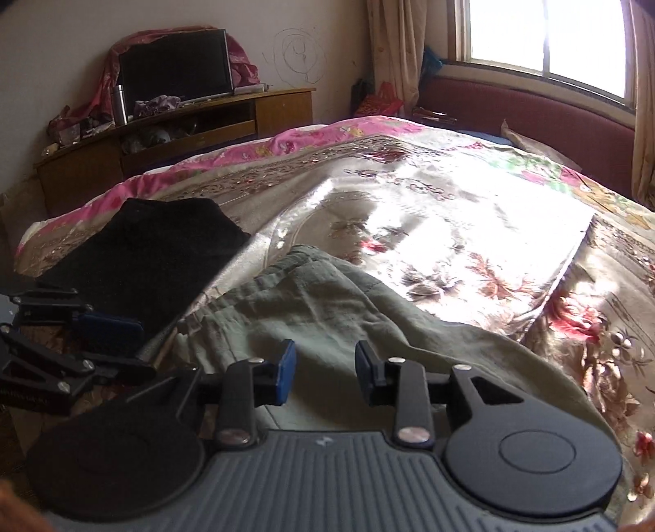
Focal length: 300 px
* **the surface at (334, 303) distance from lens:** 25.7 cm.
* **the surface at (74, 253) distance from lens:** 29.7 cm.
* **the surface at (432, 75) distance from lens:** 179.0 cm.
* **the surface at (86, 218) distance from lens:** 52.9 cm.
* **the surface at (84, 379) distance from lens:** 11.6 cm.
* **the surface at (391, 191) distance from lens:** 50.3 cm.
